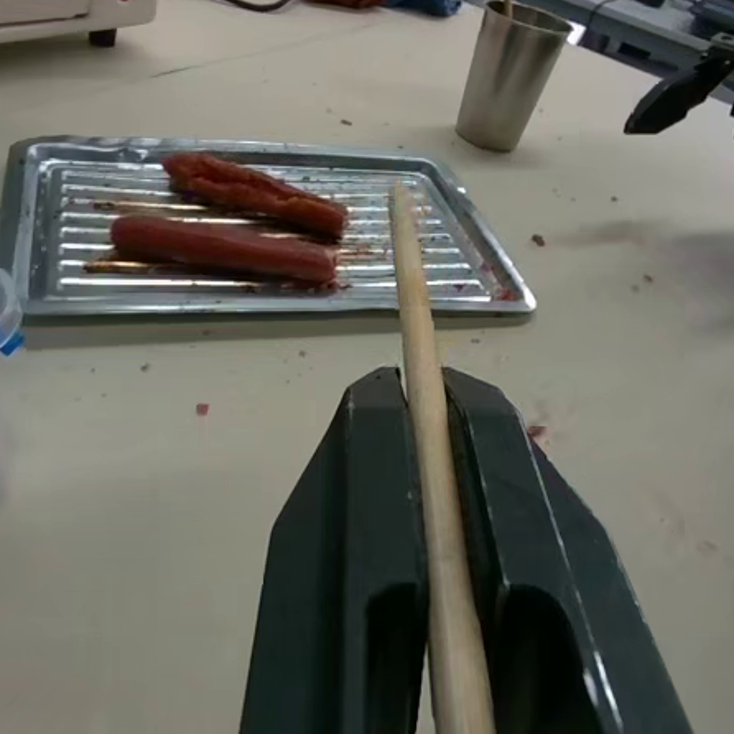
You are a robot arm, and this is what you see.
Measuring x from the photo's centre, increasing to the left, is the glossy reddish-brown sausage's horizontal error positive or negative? positive
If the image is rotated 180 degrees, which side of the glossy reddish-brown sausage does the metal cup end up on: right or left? left
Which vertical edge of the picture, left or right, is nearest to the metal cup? right
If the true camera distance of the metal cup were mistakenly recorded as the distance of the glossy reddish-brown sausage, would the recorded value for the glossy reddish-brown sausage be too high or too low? too high
